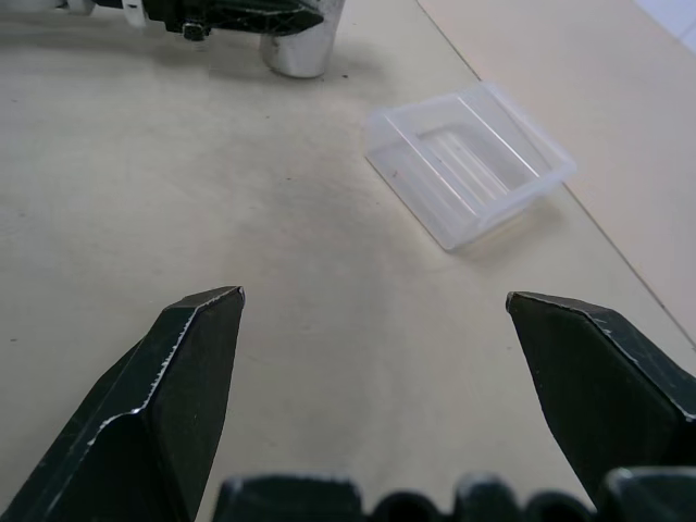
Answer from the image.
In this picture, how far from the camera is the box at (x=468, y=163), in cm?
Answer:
31.2 cm from the camera.
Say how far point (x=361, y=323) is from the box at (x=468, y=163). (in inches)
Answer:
That's roughly 6.3 in.
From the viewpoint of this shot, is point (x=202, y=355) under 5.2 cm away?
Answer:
no
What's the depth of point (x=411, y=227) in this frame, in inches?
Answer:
I'd say 10.6 in.
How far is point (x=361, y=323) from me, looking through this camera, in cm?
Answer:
I'd say 22.2 cm.
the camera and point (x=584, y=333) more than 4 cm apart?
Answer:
yes
